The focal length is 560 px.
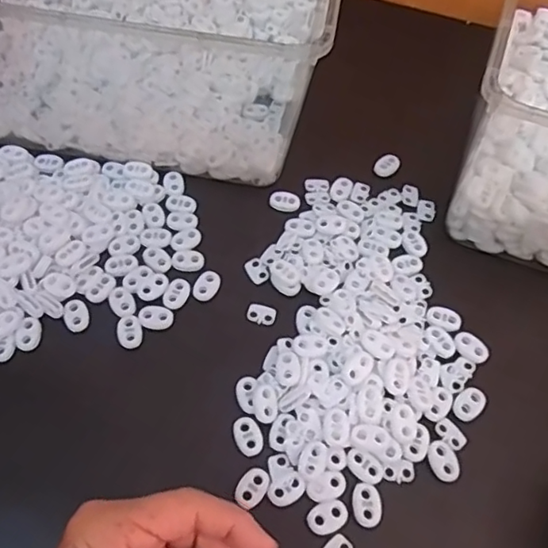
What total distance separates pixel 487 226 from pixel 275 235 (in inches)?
5.71

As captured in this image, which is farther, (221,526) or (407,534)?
(407,534)

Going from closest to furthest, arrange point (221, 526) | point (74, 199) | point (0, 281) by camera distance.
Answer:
point (221, 526)
point (0, 281)
point (74, 199)

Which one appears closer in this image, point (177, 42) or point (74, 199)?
point (74, 199)

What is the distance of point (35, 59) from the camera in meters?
0.465

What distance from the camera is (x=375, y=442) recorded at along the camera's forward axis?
329 millimetres

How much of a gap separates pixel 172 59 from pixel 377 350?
29.4 cm

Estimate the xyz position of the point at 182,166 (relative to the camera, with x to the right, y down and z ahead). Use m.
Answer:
(-0.071, -0.083, 0.427)

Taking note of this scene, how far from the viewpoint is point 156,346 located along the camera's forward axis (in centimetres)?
36.3

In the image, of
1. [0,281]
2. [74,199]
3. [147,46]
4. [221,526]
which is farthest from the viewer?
[147,46]

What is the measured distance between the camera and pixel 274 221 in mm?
413

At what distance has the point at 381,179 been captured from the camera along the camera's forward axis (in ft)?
1.461

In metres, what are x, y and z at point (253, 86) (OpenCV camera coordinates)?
(-0.017, -0.156, 0.462)

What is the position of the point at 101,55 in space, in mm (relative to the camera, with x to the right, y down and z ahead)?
(-145, -184, 460)

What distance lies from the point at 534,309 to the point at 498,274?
0.111 ft

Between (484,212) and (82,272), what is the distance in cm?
27.3

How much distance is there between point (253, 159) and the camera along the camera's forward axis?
1.378 feet

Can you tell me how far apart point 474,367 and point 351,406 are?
90 millimetres

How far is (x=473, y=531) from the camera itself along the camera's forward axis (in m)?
0.315

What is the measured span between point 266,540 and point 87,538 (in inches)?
3.17

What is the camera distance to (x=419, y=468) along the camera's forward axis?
1.095 ft

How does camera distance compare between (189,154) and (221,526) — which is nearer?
(221,526)

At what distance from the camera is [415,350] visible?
36.2 centimetres
